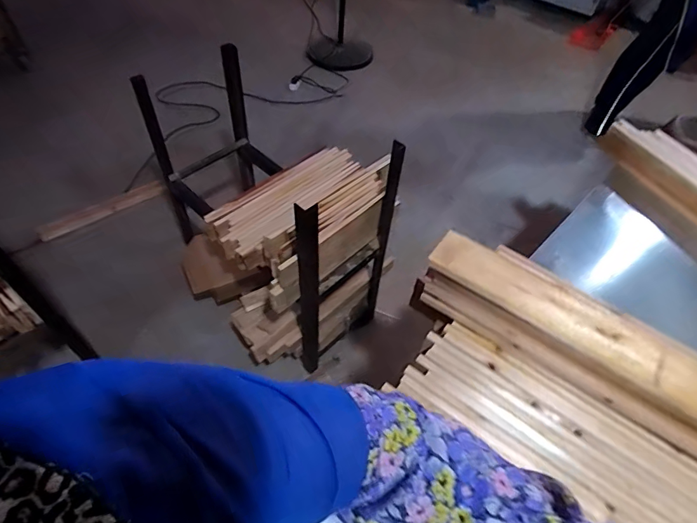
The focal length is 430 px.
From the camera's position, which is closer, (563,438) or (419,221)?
(563,438)

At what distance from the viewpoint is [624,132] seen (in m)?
1.051

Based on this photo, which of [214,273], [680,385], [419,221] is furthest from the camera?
[419,221]

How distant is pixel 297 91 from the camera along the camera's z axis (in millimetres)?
2458

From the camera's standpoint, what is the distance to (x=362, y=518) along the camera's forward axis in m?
0.331

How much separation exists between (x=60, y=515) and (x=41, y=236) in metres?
1.947

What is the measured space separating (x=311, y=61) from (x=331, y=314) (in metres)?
1.706

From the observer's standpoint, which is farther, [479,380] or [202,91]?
[202,91]

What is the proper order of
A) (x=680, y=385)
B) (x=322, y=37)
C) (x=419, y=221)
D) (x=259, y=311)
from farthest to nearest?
(x=322, y=37), (x=419, y=221), (x=259, y=311), (x=680, y=385)

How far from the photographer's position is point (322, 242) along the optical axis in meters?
1.101

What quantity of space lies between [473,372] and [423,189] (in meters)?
1.354

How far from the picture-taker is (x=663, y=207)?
1042 millimetres

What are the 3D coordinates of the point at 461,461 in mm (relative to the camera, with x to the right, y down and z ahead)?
(86, 153, 329)

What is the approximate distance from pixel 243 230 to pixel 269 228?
0.252 ft

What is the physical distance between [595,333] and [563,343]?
0.051 metres

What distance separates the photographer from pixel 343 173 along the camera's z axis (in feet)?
4.341

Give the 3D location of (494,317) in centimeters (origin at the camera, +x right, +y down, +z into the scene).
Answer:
(23.6, 9.0, 69.1)

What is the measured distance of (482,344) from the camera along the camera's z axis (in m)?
0.721

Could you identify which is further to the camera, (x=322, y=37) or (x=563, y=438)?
(x=322, y=37)

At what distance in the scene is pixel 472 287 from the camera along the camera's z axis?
65.4cm

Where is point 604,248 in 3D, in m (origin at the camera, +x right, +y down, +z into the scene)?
(0.609, -0.031, 1.022)

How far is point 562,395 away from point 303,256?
0.611 meters

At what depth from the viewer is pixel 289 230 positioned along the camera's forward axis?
107.7cm
